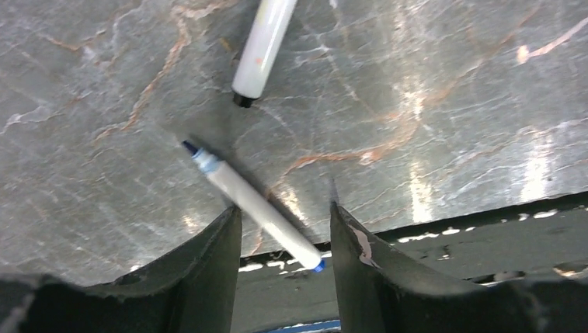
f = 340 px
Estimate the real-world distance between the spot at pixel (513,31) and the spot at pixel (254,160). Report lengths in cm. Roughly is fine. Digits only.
10

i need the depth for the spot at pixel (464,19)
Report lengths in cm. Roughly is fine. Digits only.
11

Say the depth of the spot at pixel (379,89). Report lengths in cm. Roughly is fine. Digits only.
12

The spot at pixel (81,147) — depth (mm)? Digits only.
130

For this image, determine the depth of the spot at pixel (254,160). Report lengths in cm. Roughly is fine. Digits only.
13

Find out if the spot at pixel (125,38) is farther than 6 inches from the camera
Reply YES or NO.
NO

